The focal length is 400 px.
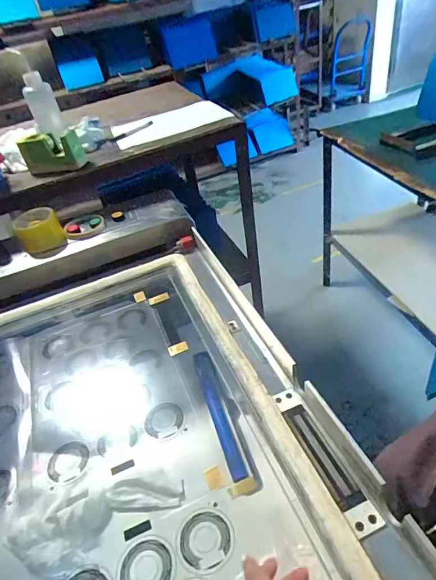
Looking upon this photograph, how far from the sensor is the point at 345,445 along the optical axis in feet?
1.554

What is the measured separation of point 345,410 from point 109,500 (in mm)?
1168

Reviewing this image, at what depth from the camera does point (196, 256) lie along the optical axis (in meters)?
0.841

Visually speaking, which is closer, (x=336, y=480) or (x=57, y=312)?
(x=336, y=480)

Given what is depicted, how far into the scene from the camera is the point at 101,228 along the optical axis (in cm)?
86.4

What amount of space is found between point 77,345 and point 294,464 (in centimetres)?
40.2

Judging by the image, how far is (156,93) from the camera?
129.1cm

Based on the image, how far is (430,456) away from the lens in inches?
22.19

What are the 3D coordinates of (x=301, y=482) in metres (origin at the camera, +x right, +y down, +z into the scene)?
(0.093, 0.215, 0.440)

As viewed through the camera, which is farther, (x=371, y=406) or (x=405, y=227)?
(x=405, y=227)

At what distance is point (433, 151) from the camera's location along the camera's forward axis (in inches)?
52.01

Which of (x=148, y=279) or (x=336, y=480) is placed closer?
(x=336, y=480)

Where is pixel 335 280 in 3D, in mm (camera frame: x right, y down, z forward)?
(633, -50, 2128)

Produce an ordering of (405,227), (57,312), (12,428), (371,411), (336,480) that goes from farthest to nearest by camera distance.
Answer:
(405,227)
(371,411)
(57,312)
(12,428)
(336,480)

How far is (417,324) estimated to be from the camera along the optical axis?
1.394m

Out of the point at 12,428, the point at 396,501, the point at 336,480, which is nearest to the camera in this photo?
the point at 336,480

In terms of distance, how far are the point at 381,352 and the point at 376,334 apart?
0.095m

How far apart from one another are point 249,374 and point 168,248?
407 mm

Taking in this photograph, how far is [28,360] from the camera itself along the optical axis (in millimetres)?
670

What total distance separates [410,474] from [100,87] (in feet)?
8.718

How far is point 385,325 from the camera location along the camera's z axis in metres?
1.915

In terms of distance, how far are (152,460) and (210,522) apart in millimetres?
313

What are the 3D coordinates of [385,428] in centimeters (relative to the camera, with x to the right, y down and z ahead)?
(65.9, 54.6, 156.1)
